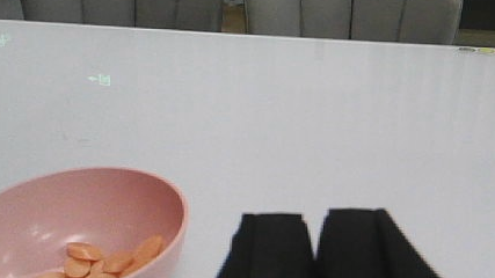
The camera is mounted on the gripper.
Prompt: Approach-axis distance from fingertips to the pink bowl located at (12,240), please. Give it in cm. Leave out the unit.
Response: 20.0

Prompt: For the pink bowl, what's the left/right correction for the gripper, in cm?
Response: 18.1 to the left

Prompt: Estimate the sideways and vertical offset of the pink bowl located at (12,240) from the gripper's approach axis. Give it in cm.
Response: 18.1 to the left, 13.3 down

